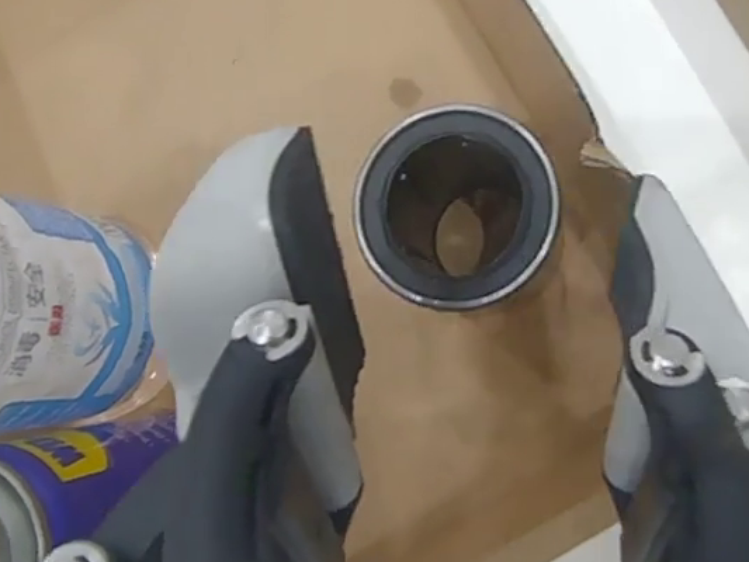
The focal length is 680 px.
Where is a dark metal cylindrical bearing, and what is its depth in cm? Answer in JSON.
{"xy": [429, 186], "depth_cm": 19.3}
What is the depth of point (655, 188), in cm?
12.5
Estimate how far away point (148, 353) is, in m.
0.21
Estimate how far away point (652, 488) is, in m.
0.08
